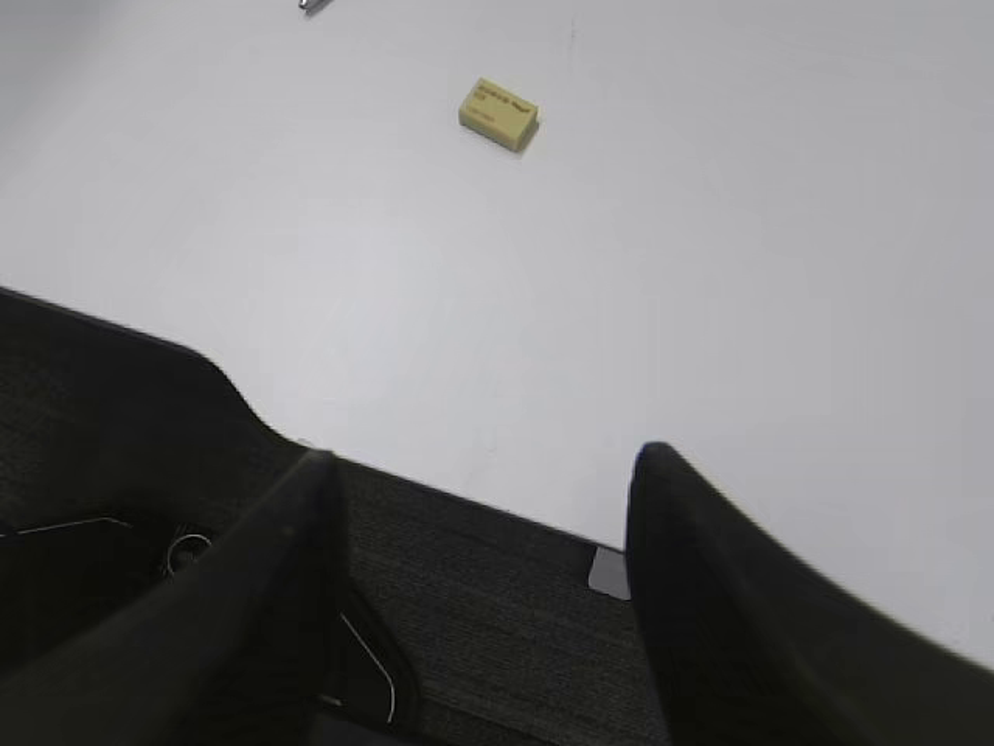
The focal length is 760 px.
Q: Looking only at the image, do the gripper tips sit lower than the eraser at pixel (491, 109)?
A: yes
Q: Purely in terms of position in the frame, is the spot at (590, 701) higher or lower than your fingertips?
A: lower
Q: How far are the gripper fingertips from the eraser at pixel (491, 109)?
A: 0.270 meters
